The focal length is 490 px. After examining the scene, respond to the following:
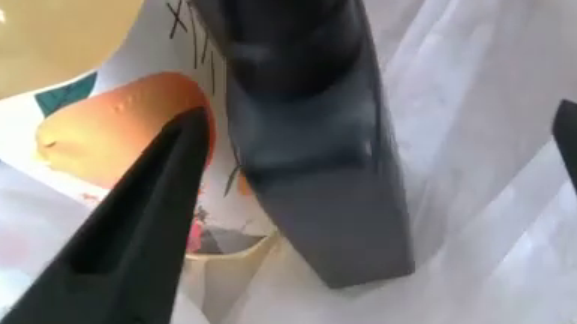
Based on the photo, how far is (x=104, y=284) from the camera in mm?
78

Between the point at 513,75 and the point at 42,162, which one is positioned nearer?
the point at 42,162

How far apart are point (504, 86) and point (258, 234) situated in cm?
11.2

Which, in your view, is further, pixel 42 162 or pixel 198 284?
pixel 198 284

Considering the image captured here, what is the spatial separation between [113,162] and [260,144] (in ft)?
0.13

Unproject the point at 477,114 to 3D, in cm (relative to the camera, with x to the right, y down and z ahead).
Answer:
(7.4, -1.9, 18.5)

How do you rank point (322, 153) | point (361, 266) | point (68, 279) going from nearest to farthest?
point (68, 279) < point (322, 153) < point (361, 266)

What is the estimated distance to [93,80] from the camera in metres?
0.10

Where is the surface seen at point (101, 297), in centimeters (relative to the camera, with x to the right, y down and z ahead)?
(-2.7, 2.0, 7.6)

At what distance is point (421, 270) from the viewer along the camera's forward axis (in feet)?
0.59

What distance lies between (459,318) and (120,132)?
0.13 metres

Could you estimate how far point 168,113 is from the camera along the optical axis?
4.71 inches

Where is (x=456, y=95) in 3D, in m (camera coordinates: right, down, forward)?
(0.068, -0.027, 0.191)

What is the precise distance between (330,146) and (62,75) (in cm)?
5.3

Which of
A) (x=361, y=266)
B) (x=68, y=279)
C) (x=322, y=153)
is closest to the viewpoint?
(x=68, y=279)

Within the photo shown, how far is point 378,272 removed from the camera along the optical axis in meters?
0.17

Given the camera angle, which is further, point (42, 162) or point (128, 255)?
point (42, 162)

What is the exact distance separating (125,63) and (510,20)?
6.17 inches

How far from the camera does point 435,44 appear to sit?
20.5cm

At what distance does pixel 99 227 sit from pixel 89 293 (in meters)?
0.01

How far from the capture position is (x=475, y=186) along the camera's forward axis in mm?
180

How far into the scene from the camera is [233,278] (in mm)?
193

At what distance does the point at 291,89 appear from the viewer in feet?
0.32
